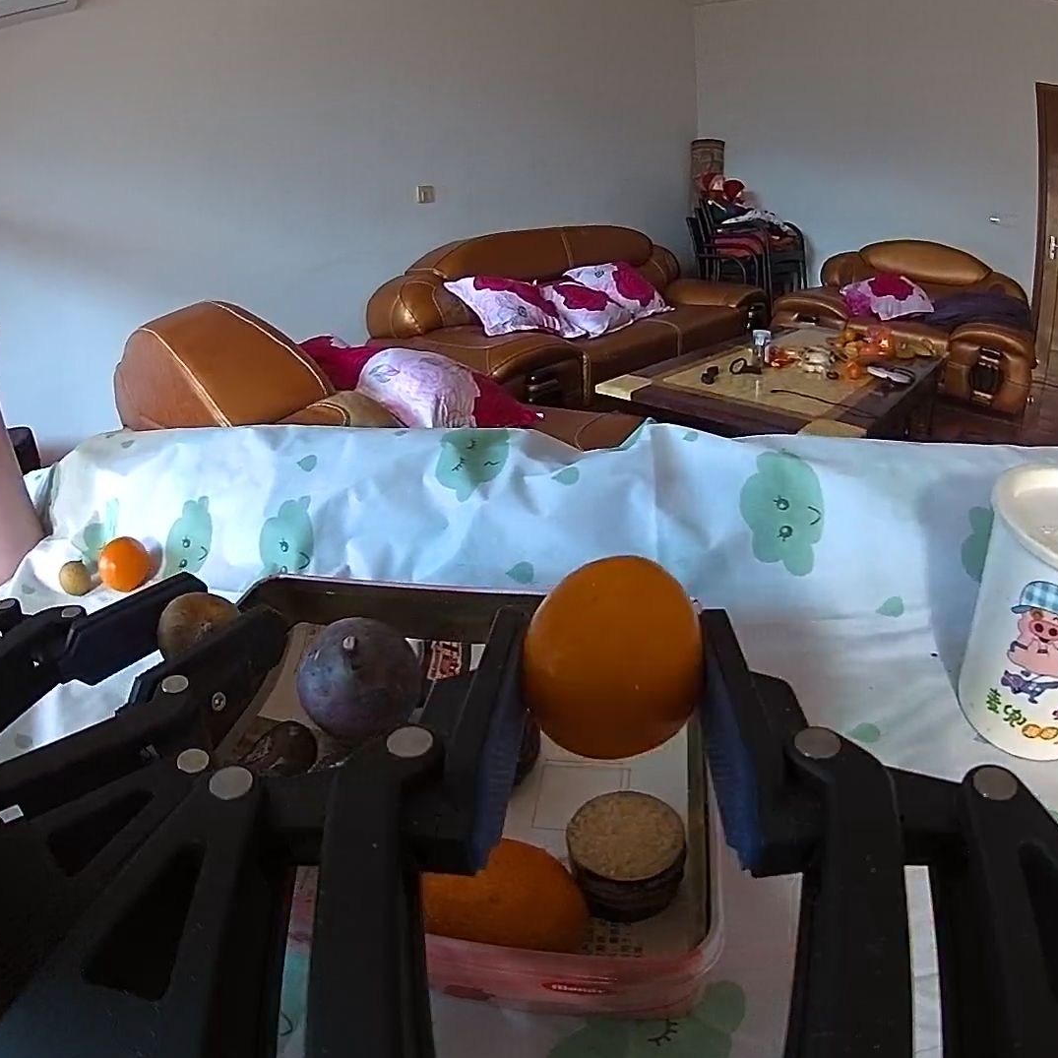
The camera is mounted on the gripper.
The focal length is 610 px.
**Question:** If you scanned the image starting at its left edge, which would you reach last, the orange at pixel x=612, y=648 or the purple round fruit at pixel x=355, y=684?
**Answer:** The orange

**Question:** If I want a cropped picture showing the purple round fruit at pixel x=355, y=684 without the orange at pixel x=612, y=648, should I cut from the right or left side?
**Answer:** Right

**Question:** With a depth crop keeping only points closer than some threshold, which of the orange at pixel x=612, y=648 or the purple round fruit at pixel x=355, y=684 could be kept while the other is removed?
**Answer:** The orange

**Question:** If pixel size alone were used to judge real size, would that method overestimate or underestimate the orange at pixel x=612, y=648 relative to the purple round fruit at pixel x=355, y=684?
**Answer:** Overestimate

